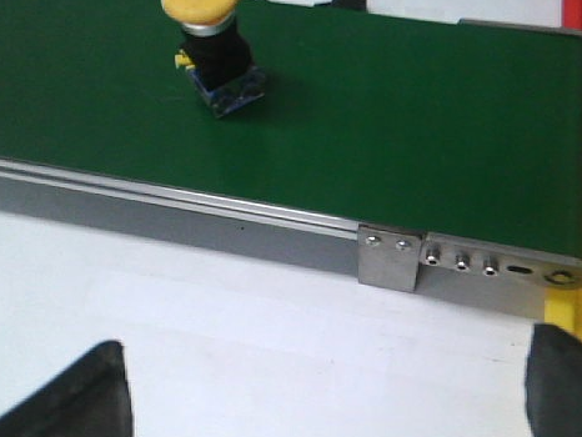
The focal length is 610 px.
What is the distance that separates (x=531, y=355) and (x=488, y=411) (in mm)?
236

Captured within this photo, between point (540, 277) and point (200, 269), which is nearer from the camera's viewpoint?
point (540, 277)

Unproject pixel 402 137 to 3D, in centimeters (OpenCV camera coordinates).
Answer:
(6.1, -4.4, 33.1)

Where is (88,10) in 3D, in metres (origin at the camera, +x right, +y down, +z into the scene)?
(-0.130, -0.134, 0.403)

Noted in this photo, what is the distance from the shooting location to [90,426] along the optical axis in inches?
3.79

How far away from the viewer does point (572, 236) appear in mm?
292

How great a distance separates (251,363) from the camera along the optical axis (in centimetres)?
34.9

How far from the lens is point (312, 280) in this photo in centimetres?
37.2

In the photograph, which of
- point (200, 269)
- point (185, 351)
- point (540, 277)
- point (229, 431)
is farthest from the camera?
point (200, 269)

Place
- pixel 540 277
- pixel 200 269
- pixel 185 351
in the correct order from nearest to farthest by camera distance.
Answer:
pixel 540 277
pixel 185 351
pixel 200 269

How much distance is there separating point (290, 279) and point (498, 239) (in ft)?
0.429

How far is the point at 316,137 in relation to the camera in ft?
1.103

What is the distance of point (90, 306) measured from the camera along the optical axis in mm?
377

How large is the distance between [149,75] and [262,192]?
111 mm

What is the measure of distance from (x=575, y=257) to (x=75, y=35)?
0.318m

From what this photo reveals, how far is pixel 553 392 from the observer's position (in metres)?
0.100

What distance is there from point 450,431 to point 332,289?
10.2 centimetres

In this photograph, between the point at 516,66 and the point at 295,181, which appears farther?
the point at 516,66

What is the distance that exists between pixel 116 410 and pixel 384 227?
0.709ft

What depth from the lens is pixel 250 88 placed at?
1.131 ft

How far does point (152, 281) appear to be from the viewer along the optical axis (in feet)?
1.252

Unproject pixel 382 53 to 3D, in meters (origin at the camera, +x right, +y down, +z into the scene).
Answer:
(0.055, -0.099, 0.363)

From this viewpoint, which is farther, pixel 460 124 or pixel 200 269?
pixel 200 269
